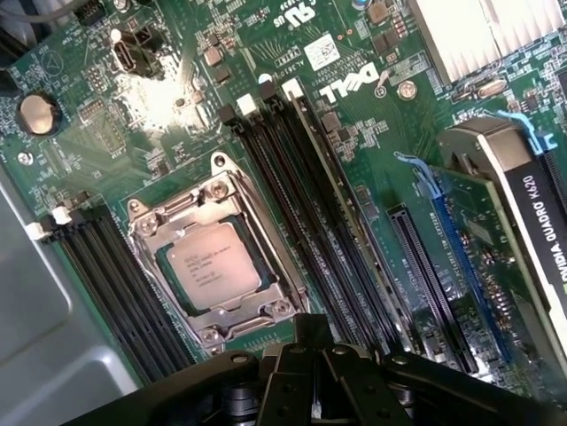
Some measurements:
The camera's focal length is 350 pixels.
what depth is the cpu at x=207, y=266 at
7.2 inches
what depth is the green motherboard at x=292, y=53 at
6.3 inches
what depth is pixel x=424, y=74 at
6.0 inches
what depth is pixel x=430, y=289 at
6.6 inches
